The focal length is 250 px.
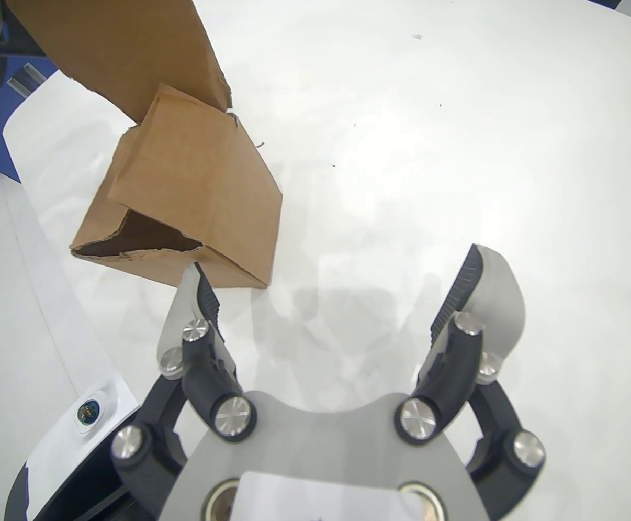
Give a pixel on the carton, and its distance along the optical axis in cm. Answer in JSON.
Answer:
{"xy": [189, 192], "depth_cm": 11.3}

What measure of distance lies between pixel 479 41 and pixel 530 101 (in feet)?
0.311

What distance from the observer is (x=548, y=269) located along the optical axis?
15.0 centimetres

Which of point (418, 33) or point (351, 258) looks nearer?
point (351, 258)

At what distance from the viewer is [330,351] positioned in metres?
0.161

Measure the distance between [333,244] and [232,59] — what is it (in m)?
0.281

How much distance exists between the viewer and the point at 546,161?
0.568 feet

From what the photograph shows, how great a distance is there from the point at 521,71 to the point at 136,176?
1.038ft

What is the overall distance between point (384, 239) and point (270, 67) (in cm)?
24.3

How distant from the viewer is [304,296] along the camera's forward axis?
175 mm

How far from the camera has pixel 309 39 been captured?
274 millimetres

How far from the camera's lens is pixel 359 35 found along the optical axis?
26.0cm

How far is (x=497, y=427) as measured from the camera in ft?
0.218

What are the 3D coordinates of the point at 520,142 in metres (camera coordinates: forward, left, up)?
(0.182, -0.163, 0.093)

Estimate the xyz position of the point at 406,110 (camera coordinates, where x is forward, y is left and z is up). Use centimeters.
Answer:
(21.2, -8.3, 13.4)

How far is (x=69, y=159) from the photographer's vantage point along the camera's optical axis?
0.894 feet

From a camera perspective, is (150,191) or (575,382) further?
(575,382)
